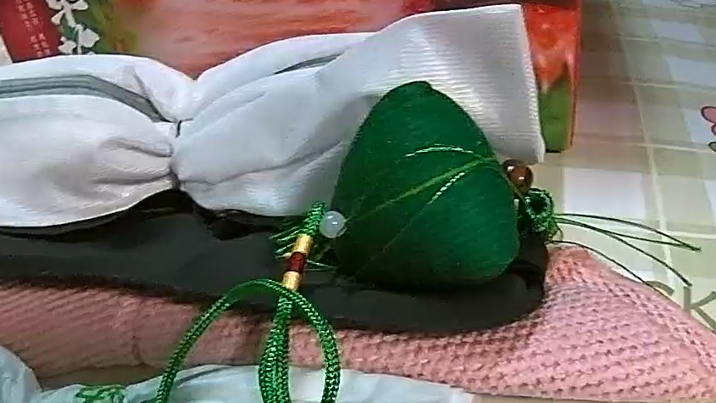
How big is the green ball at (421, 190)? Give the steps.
Real span ≈ 5.8 cm
Opposite edges: (413, 83), (429, 287)
Span in the image = √((429 - 413)² + (287 - 83)²) = 205 px
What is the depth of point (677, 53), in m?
0.32
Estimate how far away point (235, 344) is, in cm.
18.6
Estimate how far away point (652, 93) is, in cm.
29.4
